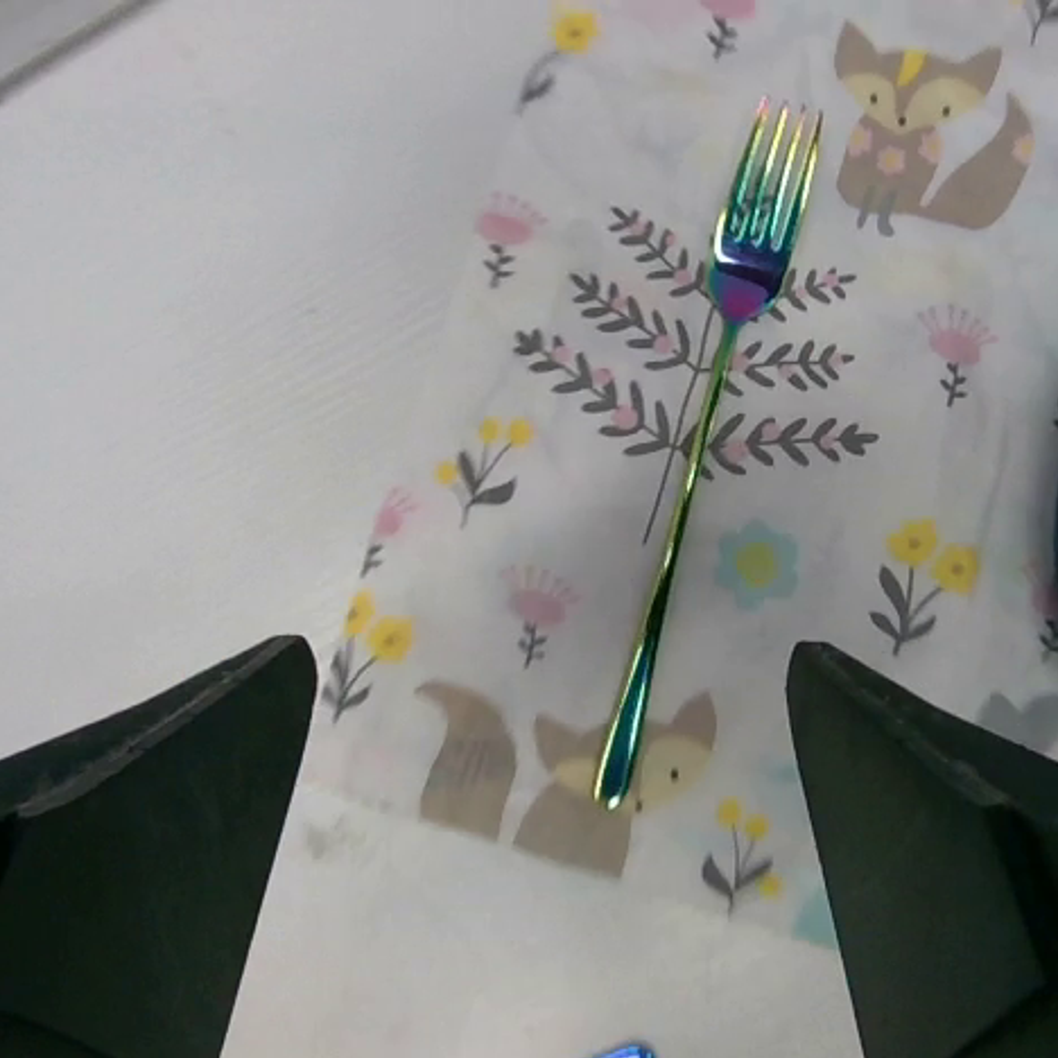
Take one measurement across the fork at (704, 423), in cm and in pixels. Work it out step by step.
Real span: about 21.8 cm
Opposite edges: (603, 804), (788, 109)
Span in the image = sqrt((788 - 603)^2 + (804 - 109)^2) = 719 px
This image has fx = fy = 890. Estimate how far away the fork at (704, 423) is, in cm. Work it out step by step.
Distance = focal length * real span / span in the image = 890 * 21.8 / 719 = 27.0 cm
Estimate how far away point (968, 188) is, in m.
0.263
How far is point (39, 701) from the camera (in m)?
0.277
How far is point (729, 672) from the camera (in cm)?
26.5
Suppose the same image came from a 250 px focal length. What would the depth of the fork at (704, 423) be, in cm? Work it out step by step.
Distance = focal length * real span / span in the image = 250 * 21.8 / 719 = 7.6 cm
